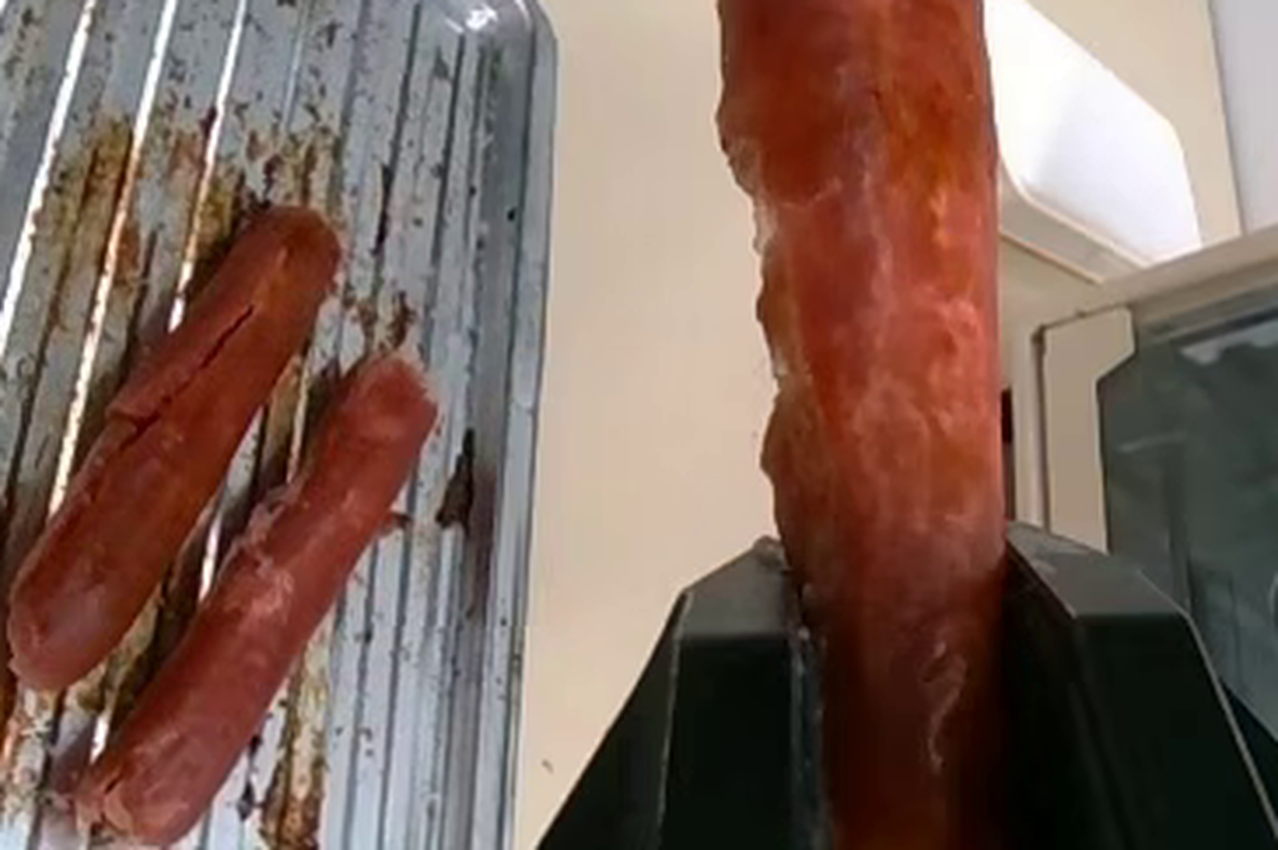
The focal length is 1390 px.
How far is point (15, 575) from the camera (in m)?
0.194
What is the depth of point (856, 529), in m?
0.088
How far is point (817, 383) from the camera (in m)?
0.092
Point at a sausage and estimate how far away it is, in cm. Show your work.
Pixel: (176, 425)
Opposite edges: (109, 414), (221, 479)
Apparent span = sqrt((221 - 109)^2 + (479 - 414)^2) = 129 px
Real span ≈ 1.8 cm
Depth = focal length * real span / apparent span = 1390 * 1.8 / 129 = 19.4 cm
